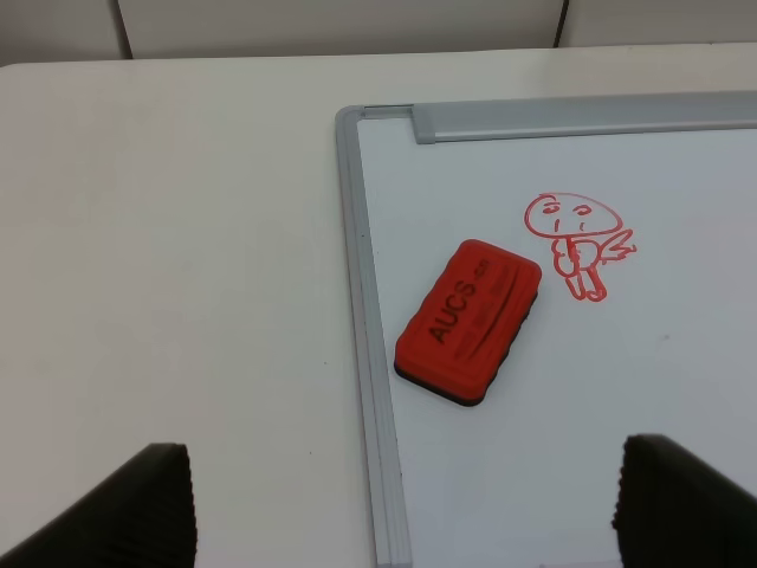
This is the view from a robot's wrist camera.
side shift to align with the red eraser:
right by 0.05 metres
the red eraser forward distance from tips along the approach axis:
0.29 metres
